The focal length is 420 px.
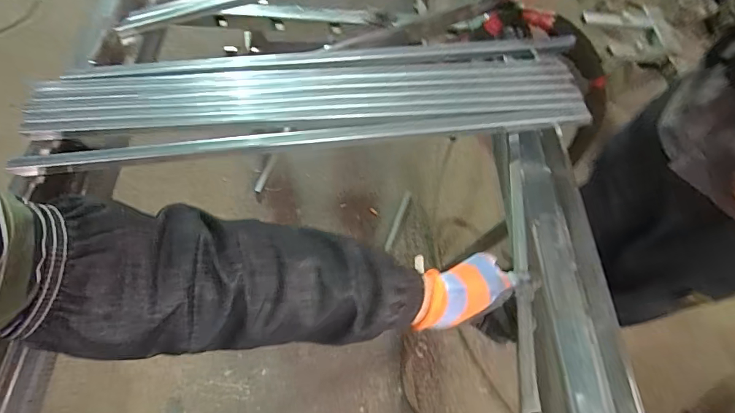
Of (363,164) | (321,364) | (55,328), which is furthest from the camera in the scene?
(363,164)

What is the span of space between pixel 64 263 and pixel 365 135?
434 mm

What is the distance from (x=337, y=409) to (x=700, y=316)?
3.840 feet

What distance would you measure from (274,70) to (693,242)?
2.530 feet

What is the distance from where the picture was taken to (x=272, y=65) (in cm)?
65.3

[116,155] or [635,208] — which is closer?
[116,155]

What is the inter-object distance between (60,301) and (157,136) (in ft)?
1.262

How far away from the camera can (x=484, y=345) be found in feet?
4.240

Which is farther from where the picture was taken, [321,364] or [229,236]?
[321,364]

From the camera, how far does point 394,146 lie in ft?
4.794

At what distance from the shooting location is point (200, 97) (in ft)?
2.006

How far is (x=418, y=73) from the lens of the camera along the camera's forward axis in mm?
668

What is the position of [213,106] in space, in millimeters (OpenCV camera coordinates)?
(-232, -149, 607)

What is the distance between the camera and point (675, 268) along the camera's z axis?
808 millimetres

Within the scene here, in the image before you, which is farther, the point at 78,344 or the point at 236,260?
the point at 236,260

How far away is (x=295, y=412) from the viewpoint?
3.803ft

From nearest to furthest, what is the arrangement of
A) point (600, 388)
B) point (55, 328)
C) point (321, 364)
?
point (55, 328) → point (600, 388) → point (321, 364)

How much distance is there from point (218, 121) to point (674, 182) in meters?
0.800

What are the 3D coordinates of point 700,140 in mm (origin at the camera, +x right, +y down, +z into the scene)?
(506, -100, 683)

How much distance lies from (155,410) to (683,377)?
1562 mm

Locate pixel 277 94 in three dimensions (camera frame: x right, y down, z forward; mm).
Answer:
(-139, -170, 622)

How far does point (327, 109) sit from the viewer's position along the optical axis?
620 mm

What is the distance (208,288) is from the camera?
1.126ft
